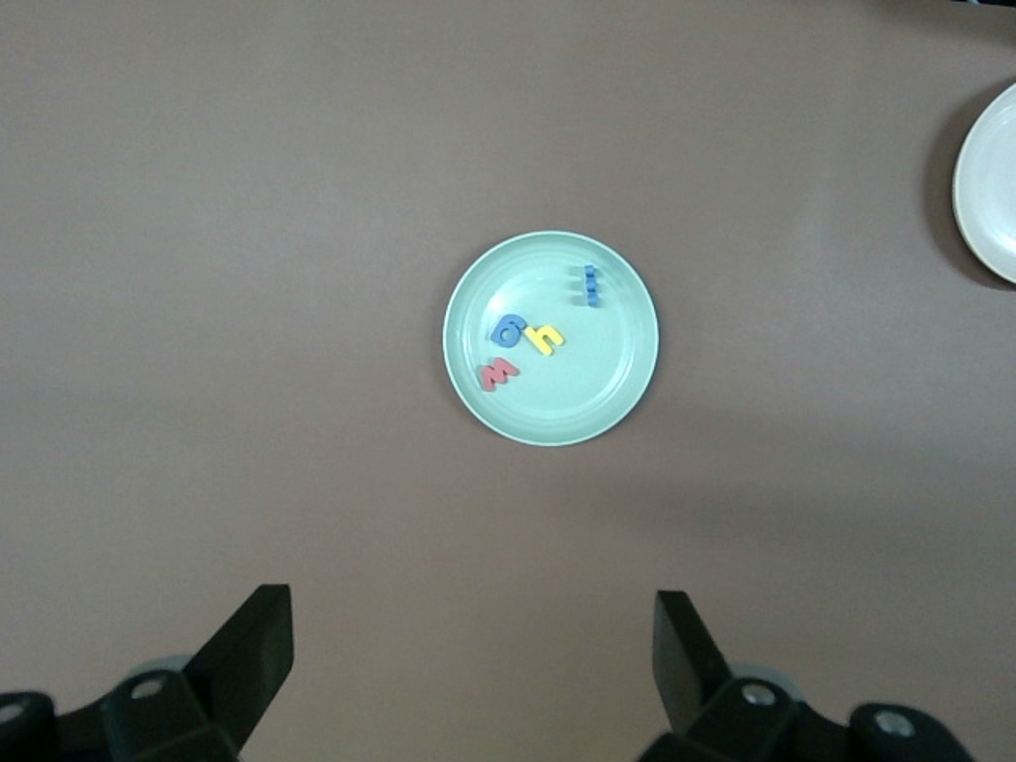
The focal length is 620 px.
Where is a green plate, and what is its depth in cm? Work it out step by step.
Pixel: (624, 399)
Edges: (448, 304), (653, 372)
Size in pixels = √((653 − 448)² + (372 − 304)²) = 216 px
True size ≈ 20.1 cm
Depth = focal length × true size ÷ size in pixels = 620 × 20.1 ÷ 216 = 57.7 cm
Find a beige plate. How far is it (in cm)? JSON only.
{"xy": [991, 181], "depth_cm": 56.6}
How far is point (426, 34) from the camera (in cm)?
57.0
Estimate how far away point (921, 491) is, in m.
0.610
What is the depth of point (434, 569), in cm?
62.6
